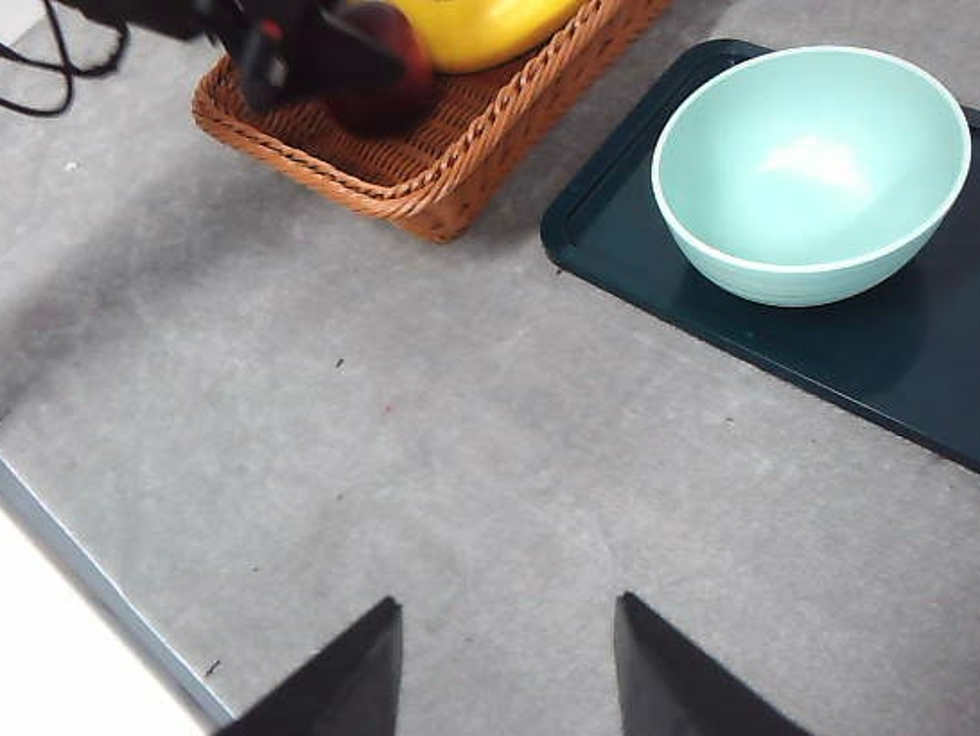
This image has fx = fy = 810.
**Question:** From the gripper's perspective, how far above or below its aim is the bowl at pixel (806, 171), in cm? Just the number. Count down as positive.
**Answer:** -4.7

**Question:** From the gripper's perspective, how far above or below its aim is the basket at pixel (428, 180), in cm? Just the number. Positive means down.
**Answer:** -4.4

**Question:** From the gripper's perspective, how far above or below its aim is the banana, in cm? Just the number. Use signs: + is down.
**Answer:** -11.2

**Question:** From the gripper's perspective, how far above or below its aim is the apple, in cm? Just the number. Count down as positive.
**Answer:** -7.3

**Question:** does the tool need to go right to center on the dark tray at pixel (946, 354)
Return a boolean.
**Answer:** true

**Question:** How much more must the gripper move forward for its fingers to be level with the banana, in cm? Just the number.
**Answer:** 39.0

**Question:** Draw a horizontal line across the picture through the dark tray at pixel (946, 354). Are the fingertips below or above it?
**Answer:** below

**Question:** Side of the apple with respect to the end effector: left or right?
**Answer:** left

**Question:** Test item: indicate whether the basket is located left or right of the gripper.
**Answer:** left

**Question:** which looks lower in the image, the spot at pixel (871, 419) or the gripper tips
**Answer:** the gripper tips

